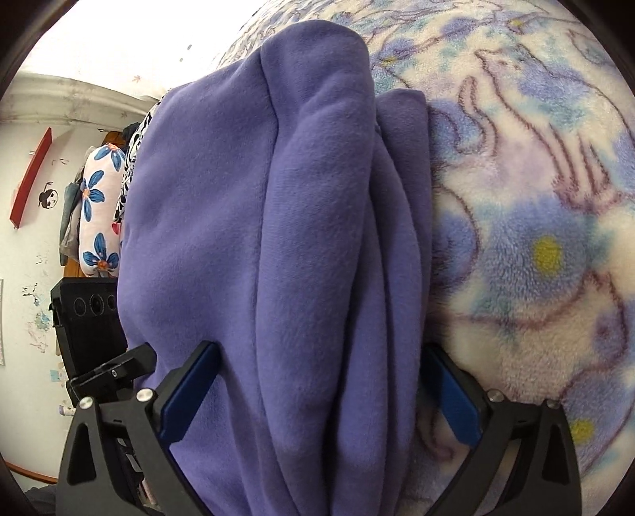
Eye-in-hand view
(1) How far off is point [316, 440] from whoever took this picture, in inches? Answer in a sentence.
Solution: Seen from the camera, point [316, 440] lies at a depth of 2.9 inches.
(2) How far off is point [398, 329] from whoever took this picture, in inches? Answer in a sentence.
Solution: Seen from the camera, point [398, 329] lies at a depth of 3.0 inches.
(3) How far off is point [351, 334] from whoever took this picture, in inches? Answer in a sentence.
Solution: Seen from the camera, point [351, 334] lies at a depth of 3.0 inches.
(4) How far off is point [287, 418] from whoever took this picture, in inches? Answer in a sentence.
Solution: Seen from the camera, point [287, 418] lies at a depth of 2.9 inches.
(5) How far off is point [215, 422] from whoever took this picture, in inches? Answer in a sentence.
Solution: Seen from the camera, point [215, 422] lies at a depth of 4.3 inches.
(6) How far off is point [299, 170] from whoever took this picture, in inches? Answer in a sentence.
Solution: Seen from the camera, point [299, 170] lies at a depth of 3.0 inches.
